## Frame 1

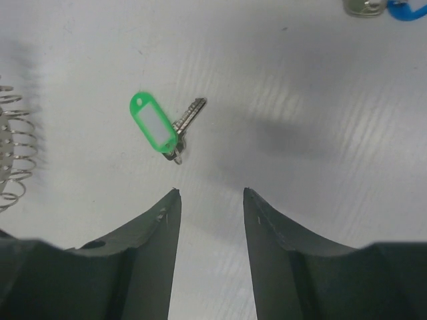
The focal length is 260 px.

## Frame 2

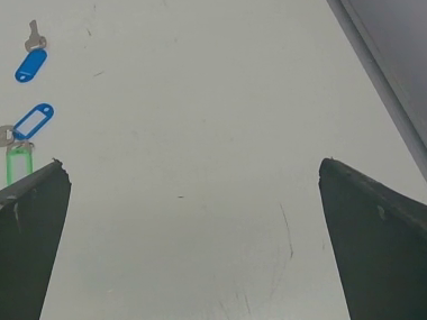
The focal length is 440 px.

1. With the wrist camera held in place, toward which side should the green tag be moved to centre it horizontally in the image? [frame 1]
Right
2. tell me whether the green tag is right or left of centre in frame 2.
Left
